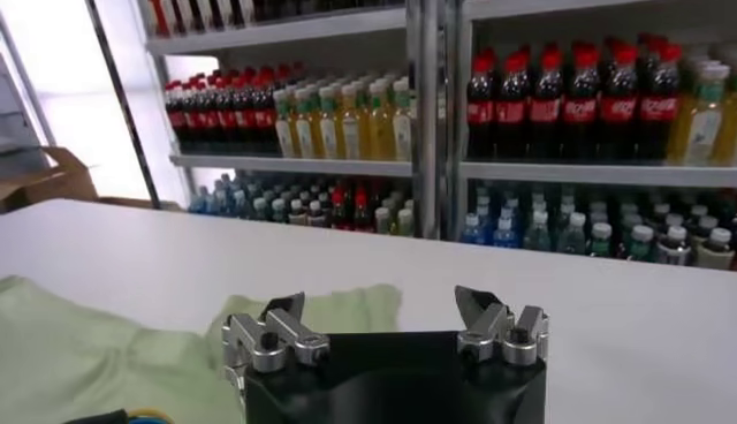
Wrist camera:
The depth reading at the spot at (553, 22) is 40.6 inches.
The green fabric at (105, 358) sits 12.7 inches from the camera.
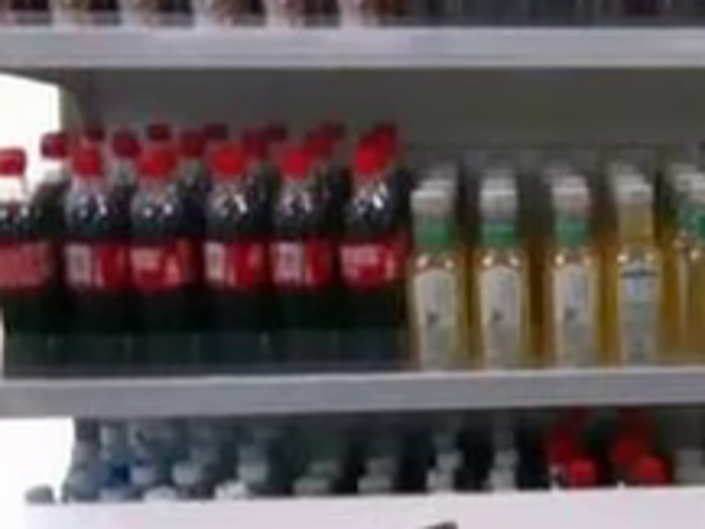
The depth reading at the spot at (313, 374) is 46.0 inches.
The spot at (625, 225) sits 44.3 inches from the camera.
